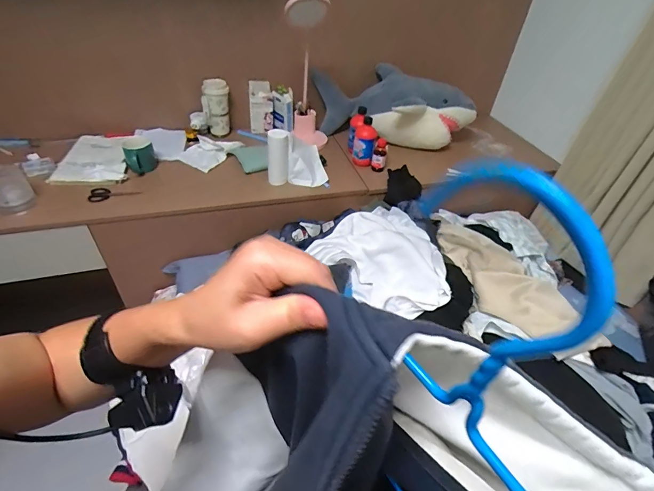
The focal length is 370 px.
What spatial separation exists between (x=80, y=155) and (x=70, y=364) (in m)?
1.061

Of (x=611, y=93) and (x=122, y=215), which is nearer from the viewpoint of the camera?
(x=122, y=215)

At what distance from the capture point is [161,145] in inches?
48.76

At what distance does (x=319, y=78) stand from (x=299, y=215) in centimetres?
52.8

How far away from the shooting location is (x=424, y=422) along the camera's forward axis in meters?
0.222

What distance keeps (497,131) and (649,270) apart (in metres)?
0.734

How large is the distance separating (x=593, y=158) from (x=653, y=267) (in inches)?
14.54

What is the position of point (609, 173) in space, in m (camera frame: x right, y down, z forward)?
(0.867, -0.221, 1.127)

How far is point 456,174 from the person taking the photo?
50.57 inches

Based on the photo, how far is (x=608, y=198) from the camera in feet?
3.782

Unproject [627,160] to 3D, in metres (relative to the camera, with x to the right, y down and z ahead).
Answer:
(0.881, -0.248, 1.079)

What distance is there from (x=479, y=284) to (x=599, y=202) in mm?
605

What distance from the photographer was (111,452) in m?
0.790

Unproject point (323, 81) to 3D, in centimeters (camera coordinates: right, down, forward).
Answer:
(-1.2, -58.6, 131.3)

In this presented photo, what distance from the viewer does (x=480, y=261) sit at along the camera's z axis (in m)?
0.975

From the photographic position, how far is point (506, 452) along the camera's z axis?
0.220m

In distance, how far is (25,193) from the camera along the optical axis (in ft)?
3.151

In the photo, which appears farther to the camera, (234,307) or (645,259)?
(645,259)

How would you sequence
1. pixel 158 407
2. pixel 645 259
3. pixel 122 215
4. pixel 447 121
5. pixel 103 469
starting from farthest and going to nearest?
1. pixel 447 121
2. pixel 645 259
3. pixel 122 215
4. pixel 103 469
5. pixel 158 407

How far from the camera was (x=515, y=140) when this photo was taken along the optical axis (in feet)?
4.900

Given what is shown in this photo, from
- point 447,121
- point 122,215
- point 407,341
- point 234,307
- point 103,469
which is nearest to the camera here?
point 407,341

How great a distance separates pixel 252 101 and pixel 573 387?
1234 mm

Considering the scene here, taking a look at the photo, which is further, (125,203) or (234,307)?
(125,203)
